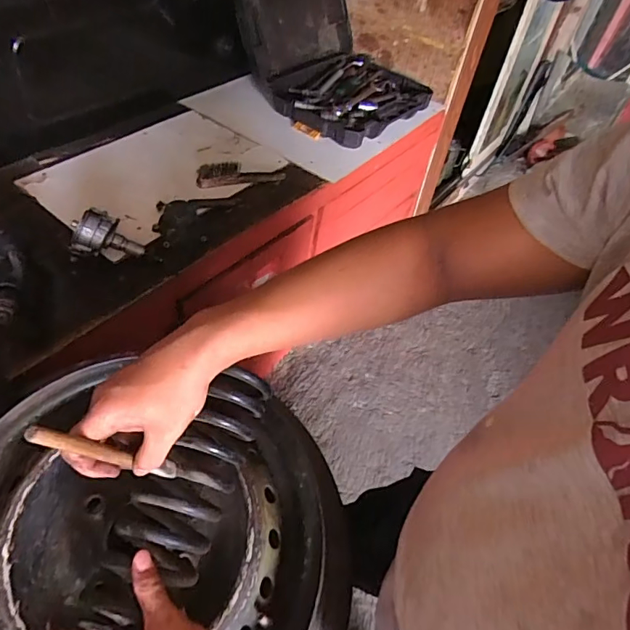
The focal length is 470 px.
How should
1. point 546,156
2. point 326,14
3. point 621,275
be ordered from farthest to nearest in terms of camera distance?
point 546,156 > point 326,14 > point 621,275

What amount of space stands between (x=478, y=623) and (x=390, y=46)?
1569 millimetres

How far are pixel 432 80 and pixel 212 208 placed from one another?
0.853 m

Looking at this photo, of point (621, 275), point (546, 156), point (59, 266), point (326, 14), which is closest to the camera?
point (621, 275)

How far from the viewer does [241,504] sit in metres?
0.528

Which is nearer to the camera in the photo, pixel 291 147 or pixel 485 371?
pixel 291 147

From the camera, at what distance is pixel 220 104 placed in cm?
129.9

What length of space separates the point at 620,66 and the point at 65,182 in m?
2.336

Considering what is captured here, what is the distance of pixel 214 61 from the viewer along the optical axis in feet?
4.276

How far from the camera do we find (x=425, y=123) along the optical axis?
1414 mm

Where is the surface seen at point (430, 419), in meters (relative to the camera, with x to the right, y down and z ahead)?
(0.357, 0.315, 1.516)

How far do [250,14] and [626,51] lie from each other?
5.618ft

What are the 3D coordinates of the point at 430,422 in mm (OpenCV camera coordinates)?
(353, 323, 1510)

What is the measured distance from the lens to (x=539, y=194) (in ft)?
1.012

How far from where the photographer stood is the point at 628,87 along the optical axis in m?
2.070

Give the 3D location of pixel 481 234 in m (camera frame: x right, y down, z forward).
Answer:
(0.125, -0.062, 0.354)

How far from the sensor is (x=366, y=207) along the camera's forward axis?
4.607 ft

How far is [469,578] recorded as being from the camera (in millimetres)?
312

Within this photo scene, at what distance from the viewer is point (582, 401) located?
0.252 meters

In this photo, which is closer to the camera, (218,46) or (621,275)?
(621,275)

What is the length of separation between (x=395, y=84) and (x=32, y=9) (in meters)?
0.972

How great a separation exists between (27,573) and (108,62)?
3.747 feet
